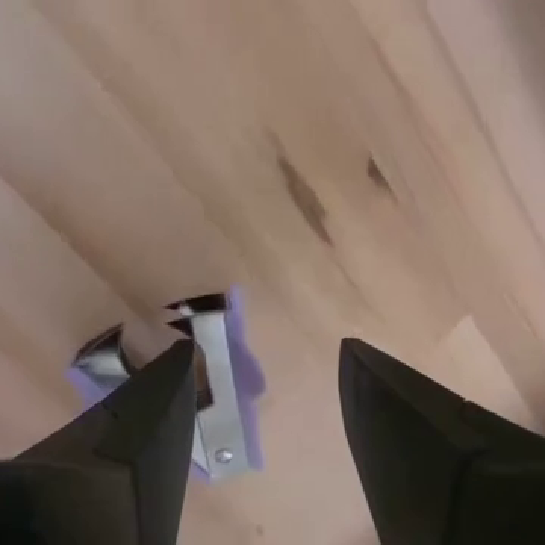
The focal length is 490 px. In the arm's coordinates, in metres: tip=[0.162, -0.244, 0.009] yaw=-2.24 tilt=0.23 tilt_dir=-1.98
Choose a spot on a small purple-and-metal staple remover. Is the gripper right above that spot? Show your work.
Small purple-and-metal staple remover: at (208, 380)
Spot straight below the gripper: (246, 321)
Gap right in the picture ≈ -0.014 m
Gap up in the picture ≈ -0.008 m
Picture right, in the arm's axes = (cos(yaw), sin(yaw)) = (cos(-2.24), sin(-2.24)) = (-0.620, -0.784)
Picture up, in the arm's axes = (-sin(yaw), cos(yaw)) = (0.784, -0.620)
Move = gap right × picture right + gap up × picture up = -0.014 × (-0.620, -0.784) + (-0.008) × (0.784, -0.620) = (0.002, 0.016) m
New position = tip + move = (0.162, -0.244) + (0.002, 0.016) = (0.164, -0.228) m
Distance to move = √(0.002² + 0.016²) = 0.016 m
Lined up (within 0.02 m)? 0.016 < 0.02, so yes
